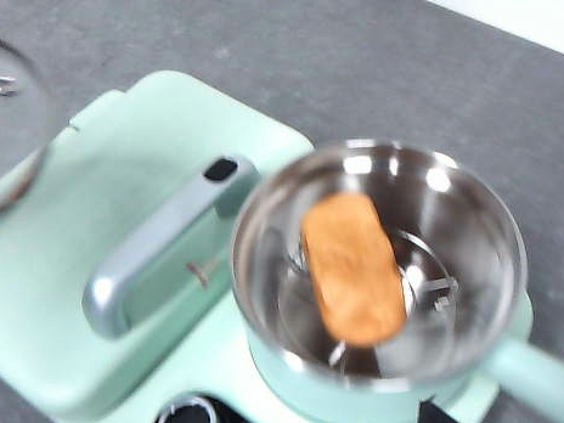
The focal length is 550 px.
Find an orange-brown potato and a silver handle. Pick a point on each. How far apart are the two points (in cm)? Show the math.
Orange-brown potato: at (353, 269), depth ≈ 28.8 cm
Silver handle: at (159, 248), depth ≈ 31.2 cm
Offset in the image plane ≈ 10.9 cm
Depth offset = 31.2 - 28.8 = 2.4 cm
Distance = sqrt(offset in the image plane^2 + depth offset^2) = sqrt(10.9^2 + 2.4^2) = 11.2 cm
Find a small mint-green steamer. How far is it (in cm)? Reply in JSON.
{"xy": [323, 396], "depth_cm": 27.9}
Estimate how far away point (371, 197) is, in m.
0.34
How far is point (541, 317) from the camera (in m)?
0.43
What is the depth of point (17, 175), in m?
0.40
